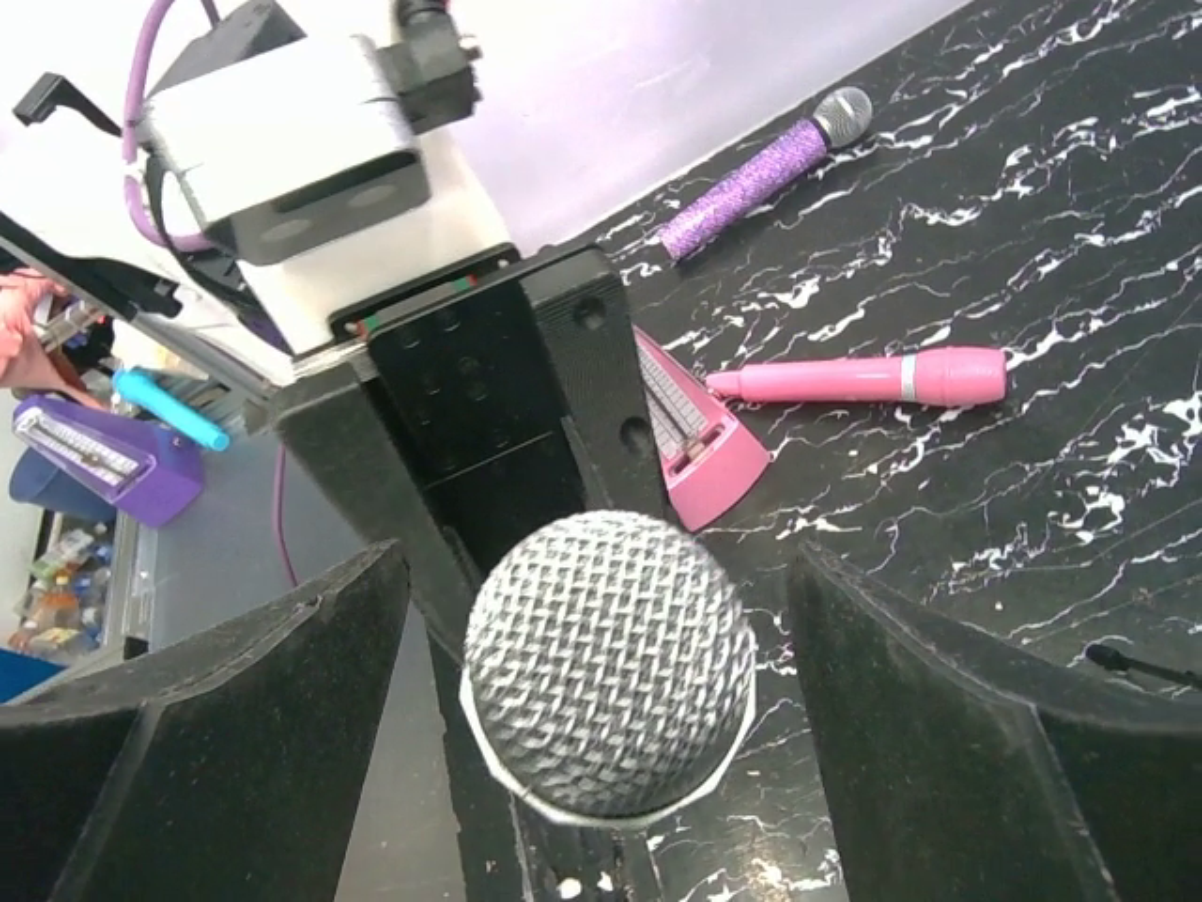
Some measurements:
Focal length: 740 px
> Before I do anything, I need to know how wide the silver-grey microphone seen at (607, 694) is. Report lengths in cm.
4.0
> I'd like the distance from the camera to the glittery purple microphone seen at (840, 121). Report lengths in cm.
70.3
> Guess how far the silver-grey microphone seen at (607, 694) is from the lens. Report lengths in cm.
9.5
> Camera-to-pink microphone seen at (945, 376) range (cm)?
54.3
